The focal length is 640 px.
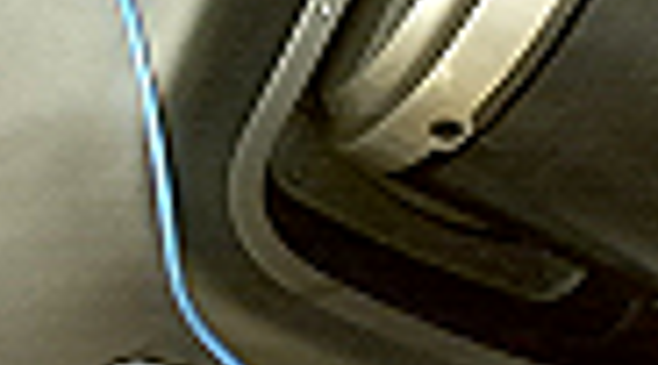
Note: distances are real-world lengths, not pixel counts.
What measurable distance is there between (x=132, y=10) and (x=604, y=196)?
152mm

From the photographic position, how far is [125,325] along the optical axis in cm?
22.5

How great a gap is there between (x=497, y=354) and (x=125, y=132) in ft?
0.502

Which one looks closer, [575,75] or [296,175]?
[575,75]

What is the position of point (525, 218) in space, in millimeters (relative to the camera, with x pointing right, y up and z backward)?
(58, -10, -184)

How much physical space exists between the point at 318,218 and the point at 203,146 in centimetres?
7.3

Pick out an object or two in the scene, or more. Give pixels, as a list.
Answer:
- blue cable (160,161)

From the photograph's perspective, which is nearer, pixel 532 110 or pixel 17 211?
pixel 532 110

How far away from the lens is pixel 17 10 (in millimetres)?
202

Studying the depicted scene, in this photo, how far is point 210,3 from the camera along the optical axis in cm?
21.1

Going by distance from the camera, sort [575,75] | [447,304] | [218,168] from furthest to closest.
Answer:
[447,304], [218,168], [575,75]

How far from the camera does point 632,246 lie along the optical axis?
183 millimetres

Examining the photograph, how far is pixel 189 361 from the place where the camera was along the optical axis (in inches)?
9.14

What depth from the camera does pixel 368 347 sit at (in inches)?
9.72

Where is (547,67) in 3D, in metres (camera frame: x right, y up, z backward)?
(0.050, 0.026, -0.144)

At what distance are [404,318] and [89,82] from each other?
0.129 meters

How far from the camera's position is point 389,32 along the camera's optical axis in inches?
6.38

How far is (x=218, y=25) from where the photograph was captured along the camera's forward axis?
21.0 cm
